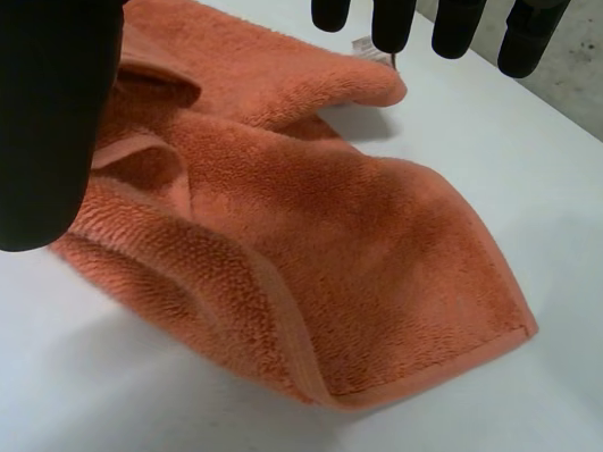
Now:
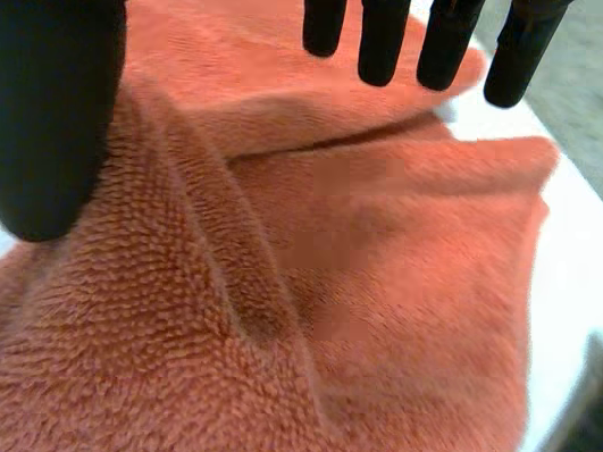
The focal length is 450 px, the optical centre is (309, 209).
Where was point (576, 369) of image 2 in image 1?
out of view
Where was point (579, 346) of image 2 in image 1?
out of view
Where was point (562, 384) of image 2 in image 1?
out of view
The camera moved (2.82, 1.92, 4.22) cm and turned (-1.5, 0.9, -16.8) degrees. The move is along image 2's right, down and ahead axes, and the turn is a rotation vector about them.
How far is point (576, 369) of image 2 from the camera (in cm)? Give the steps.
Match in image 1: out of view, so can't triangulate
Estimated depth: about 26.1 cm
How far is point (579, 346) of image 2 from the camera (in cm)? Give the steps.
Match in image 1: out of view, so can't triangulate
Estimated depth: about 27.9 cm
